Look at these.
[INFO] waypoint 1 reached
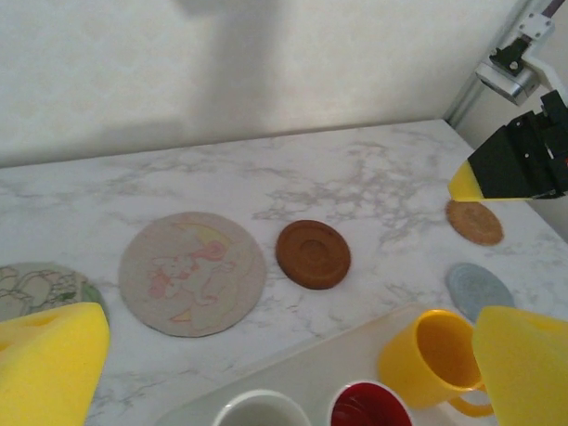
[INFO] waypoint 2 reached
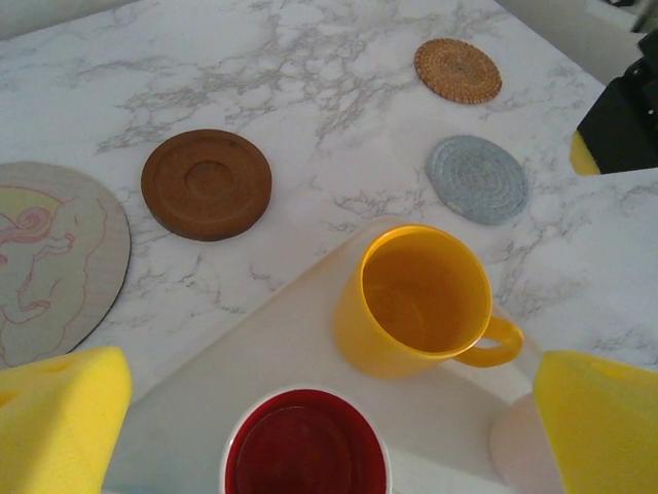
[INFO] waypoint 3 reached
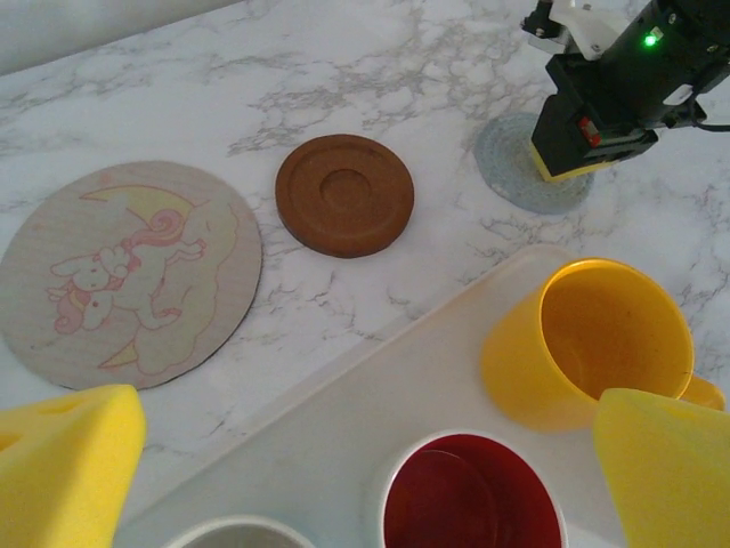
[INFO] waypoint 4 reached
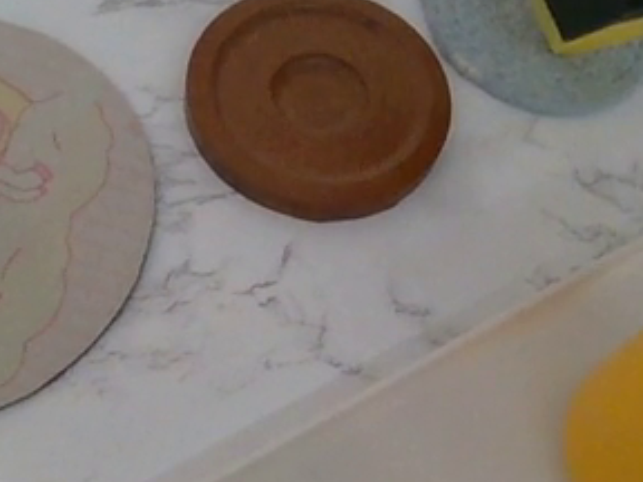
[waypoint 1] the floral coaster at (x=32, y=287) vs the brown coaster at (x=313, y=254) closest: floral coaster
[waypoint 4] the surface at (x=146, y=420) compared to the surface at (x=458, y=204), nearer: surface at (x=146, y=420)
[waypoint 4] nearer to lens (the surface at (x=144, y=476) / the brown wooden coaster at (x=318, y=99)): surface at (x=144, y=476)
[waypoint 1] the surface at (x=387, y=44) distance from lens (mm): 628
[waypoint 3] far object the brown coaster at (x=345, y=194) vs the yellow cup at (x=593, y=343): brown coaster
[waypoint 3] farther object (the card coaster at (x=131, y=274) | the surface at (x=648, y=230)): surface at (x=648, y=230)
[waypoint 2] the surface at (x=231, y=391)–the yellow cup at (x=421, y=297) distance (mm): 154
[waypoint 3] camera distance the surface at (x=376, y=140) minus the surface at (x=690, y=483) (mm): 317
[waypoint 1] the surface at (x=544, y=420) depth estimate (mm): 71
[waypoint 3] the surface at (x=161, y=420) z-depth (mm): 275
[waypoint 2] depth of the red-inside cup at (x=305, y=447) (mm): 264
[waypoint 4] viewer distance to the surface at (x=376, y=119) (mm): 363
